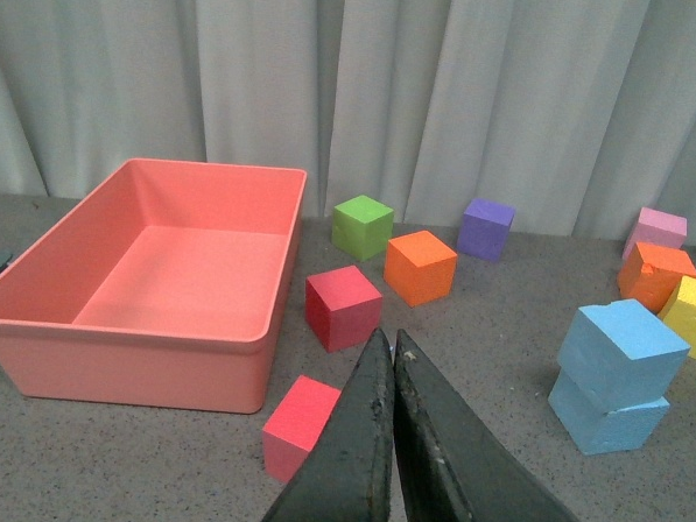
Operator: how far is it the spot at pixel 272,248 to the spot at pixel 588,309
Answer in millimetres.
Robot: 398
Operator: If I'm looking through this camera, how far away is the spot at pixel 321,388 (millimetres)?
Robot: 366
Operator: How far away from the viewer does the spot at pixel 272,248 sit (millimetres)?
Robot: 636
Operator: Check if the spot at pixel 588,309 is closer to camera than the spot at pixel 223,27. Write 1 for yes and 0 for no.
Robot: 1
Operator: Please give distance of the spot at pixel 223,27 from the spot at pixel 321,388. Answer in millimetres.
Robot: 474
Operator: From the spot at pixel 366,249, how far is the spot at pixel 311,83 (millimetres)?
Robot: 236
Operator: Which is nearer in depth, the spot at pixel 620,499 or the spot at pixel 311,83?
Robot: spot at pixel 620,499
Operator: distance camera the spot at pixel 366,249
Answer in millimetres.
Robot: 623
